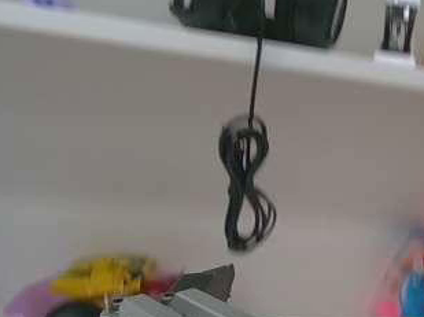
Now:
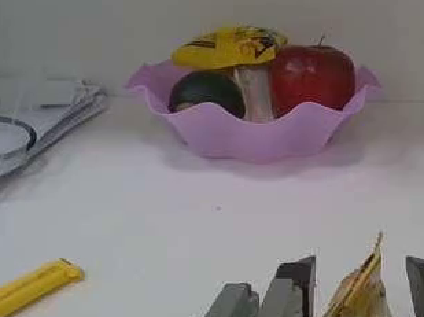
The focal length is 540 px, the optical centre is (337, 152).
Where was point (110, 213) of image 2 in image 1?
out of view
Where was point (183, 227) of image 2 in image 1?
out of view
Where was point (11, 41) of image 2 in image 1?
out of view
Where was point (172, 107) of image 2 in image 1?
out of view
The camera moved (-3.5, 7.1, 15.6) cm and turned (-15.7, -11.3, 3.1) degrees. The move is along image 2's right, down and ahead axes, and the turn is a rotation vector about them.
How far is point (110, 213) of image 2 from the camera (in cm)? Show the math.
Match in image 1: out of view, so can't triangulate
Depth ≈ 35.6 cm
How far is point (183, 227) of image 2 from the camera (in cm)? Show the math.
Match in image 1: out of view, so can't triangulate
Depth ≈ 34.5 cm
